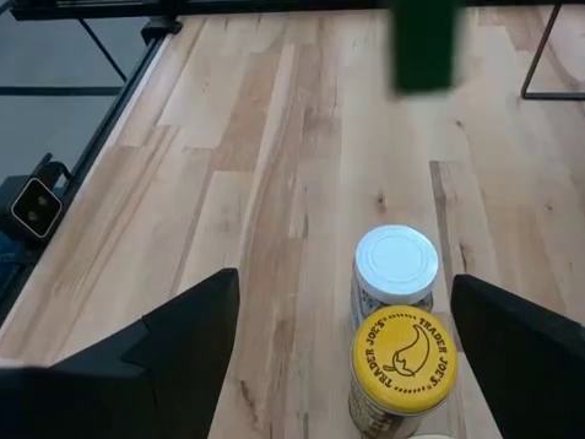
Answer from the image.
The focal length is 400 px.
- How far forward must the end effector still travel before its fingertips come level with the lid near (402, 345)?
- 5.7 centimeters from the fingertips.
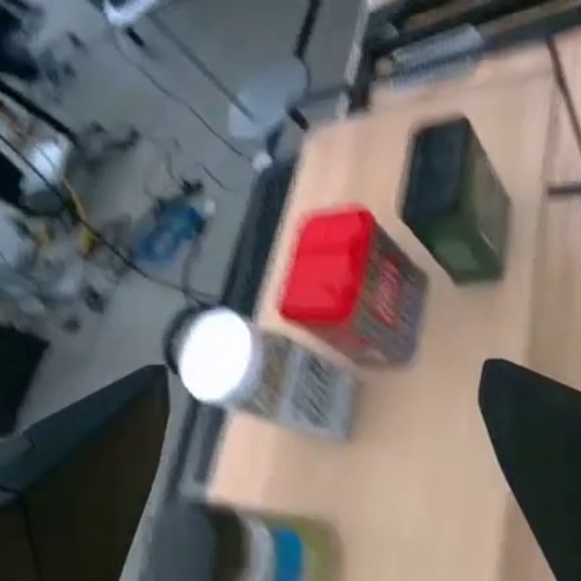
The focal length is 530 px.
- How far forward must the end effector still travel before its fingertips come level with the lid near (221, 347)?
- 13.8 centimeters from the fingertips.
